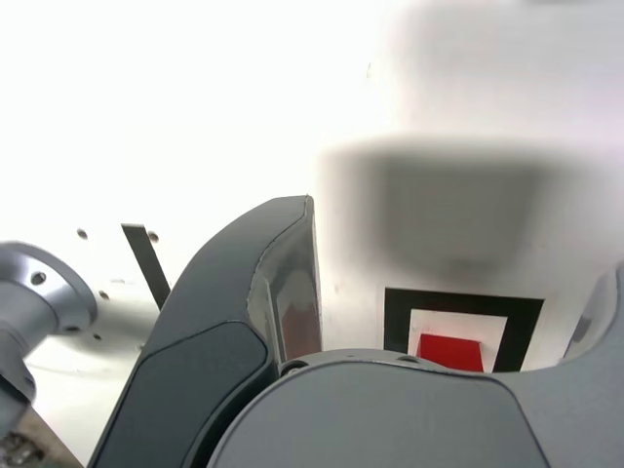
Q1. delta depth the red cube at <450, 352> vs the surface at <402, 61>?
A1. 3.4 inches

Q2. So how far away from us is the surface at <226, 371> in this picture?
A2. 2.6 inches

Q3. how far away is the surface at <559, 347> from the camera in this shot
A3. 9.9 inches

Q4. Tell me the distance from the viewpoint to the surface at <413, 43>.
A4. 6.8 inches

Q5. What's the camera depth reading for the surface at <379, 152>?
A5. 8.0 inches

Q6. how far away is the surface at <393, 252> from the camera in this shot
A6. 9.4 inches

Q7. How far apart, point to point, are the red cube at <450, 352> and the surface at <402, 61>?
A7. 7.6 inches

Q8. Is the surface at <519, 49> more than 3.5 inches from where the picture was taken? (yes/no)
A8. yes

